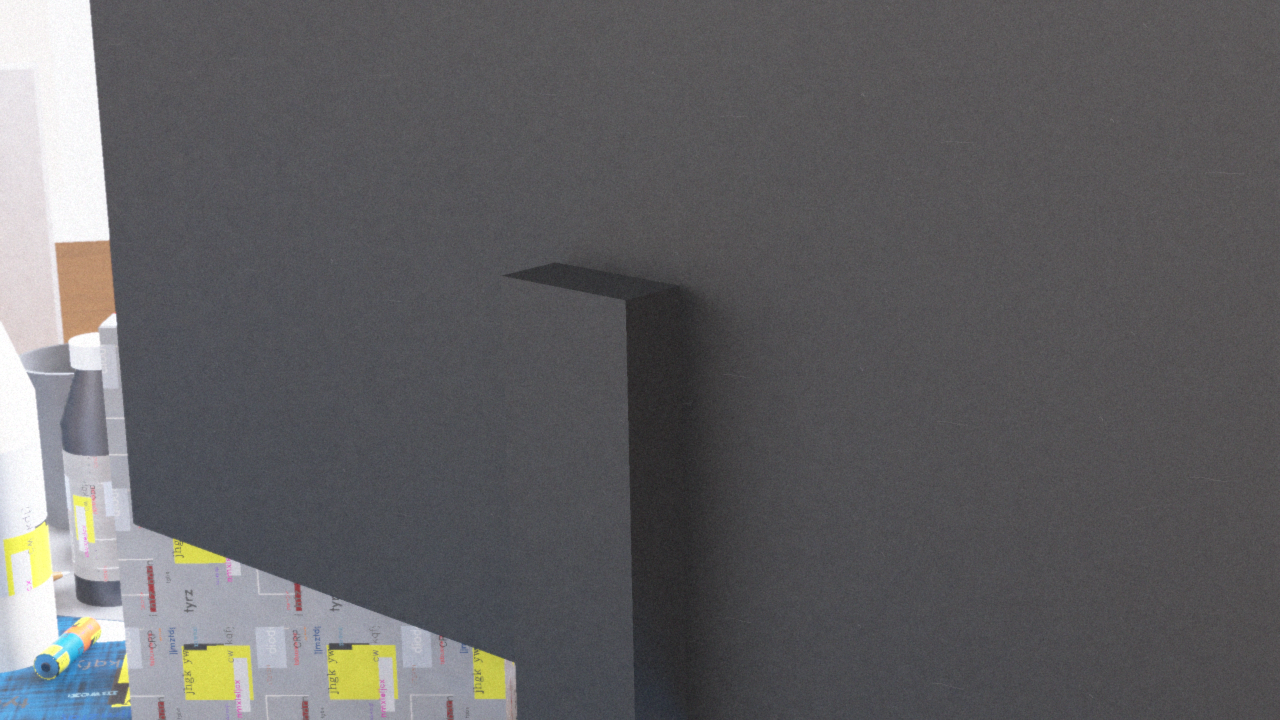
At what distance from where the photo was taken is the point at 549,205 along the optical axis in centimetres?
72.0

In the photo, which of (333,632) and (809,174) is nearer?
(809,174)

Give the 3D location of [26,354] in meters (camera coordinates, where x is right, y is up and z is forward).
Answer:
(-0.373, 0.003, 1.331)

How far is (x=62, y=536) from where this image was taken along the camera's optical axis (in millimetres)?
1310

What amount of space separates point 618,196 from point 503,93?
0.193 ft

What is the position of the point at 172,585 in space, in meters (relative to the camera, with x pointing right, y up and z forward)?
(-0.211, -0.102, 0.988)

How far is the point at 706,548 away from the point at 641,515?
0.090 feet

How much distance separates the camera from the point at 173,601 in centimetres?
99.0

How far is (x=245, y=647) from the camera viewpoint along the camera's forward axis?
0.994m

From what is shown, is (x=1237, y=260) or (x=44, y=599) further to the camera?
(x=44, y=599)

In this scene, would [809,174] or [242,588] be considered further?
[242,588]

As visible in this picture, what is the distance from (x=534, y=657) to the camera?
731 millimetres

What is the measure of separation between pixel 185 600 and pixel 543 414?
348mm

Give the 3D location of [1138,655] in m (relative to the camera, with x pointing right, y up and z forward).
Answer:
(0.136, -0.081, 0.598)

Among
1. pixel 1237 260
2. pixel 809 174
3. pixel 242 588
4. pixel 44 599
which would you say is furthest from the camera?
pixel 44 599

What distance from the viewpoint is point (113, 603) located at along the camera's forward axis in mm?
1196

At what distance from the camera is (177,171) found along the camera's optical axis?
33.82 inches

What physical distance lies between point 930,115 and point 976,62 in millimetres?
22

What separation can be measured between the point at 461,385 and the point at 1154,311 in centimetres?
27.9

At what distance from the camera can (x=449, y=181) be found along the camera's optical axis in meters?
0.751

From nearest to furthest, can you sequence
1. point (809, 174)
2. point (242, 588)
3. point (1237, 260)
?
point (1237, 260), point (809, 174), point (242, 588)

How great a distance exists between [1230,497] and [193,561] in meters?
0.549

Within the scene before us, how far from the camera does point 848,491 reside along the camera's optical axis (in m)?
0.657
